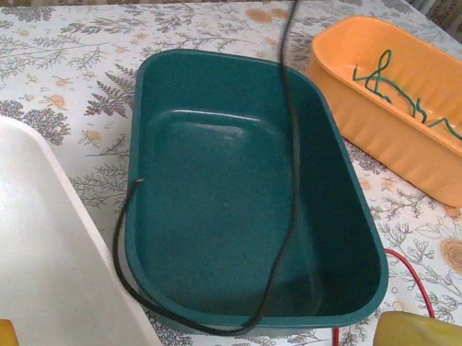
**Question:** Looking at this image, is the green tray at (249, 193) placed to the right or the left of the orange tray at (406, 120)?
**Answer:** left

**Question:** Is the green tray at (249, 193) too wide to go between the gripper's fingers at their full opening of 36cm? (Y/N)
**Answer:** N

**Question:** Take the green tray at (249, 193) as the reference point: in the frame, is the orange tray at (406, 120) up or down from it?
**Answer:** up

